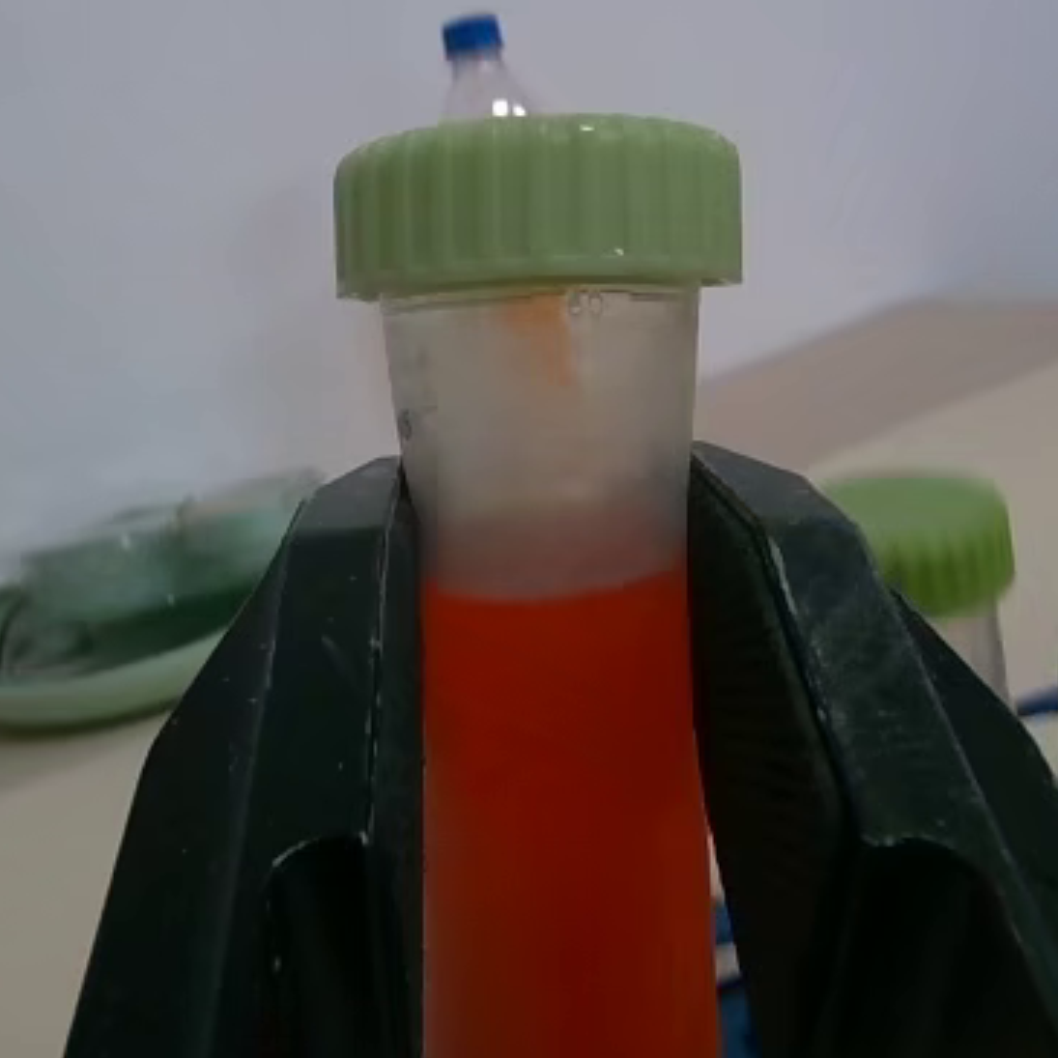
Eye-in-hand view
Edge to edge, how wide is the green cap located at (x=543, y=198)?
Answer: 0.5 inches
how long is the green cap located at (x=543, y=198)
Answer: 1.2 inches
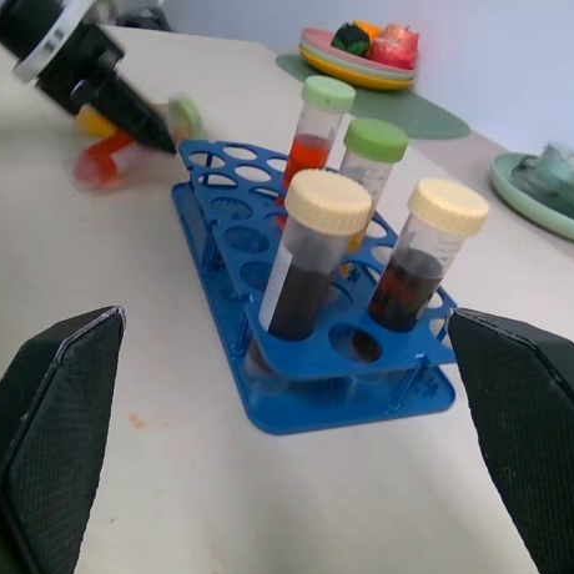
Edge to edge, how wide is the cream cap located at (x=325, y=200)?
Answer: 1.3 inches
